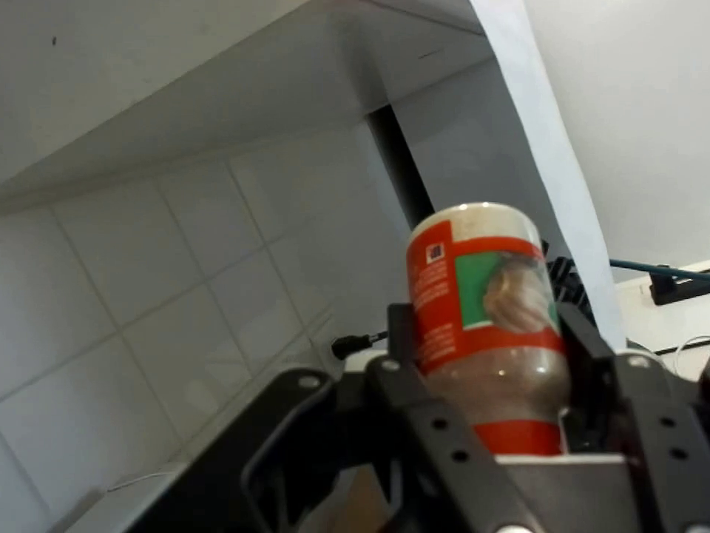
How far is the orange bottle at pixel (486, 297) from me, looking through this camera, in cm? It's about 14.5 centimetres away.
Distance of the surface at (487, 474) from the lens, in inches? About 3.2 inches from the camera.
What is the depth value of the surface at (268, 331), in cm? Around 61.9 centimetres.
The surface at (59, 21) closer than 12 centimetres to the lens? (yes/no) no
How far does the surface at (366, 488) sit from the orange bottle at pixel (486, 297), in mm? The distance is about 387 millimetres.
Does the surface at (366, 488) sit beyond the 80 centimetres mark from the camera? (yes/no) no
